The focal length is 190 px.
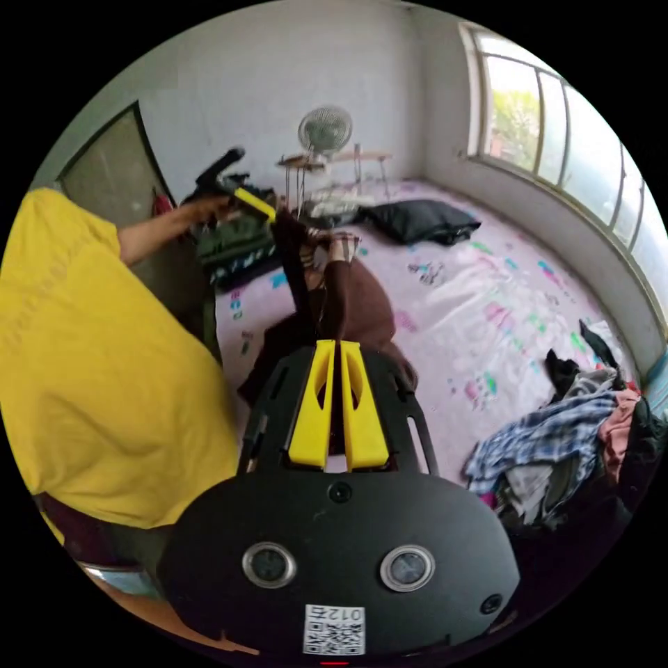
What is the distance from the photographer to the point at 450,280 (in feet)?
2.584

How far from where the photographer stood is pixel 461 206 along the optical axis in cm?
133.7

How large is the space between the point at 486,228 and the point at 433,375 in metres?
1.451

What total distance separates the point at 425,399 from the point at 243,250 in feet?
2.841

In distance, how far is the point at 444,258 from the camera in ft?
2.883

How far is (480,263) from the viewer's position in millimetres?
865

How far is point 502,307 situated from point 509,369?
0.326m

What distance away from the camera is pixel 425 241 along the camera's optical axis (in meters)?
0.972

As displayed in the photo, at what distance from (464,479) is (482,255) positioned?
3.828 feet

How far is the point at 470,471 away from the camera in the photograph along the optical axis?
38.7cm

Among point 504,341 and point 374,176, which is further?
point 374,176

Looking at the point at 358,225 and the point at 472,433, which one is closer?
the point at 472,433

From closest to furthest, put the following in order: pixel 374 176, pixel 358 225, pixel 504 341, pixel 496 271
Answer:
1. pixel 504 341
2. pixel 496 271
3. pixel 358 225
4. pixel 374 176

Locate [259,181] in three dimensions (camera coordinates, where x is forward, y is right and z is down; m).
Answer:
(1.340, -0.695, -1.440)

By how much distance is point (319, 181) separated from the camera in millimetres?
1573

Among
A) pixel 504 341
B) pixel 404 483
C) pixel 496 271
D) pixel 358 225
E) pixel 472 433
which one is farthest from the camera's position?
pixel 358 225

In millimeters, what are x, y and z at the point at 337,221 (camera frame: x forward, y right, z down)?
(1062, 12, -722)

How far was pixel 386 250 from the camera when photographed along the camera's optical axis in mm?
923

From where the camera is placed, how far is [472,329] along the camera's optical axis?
0.643 meters

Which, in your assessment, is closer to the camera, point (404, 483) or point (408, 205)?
point (404, 483)

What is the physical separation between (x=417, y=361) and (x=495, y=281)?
2.344 ft

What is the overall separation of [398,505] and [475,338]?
772 millimetres

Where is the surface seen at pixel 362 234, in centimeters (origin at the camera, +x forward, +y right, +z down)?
(100.4, 15.3, -59.6)
